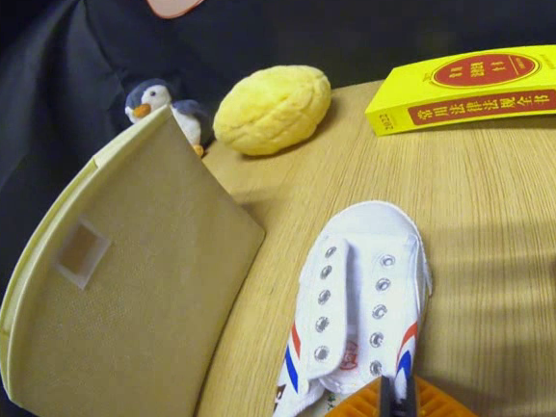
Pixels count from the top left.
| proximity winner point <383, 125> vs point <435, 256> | Point <435, 256> |
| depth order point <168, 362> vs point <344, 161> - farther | Point <344, 161> |
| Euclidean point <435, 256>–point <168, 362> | 20.9 centimetres |
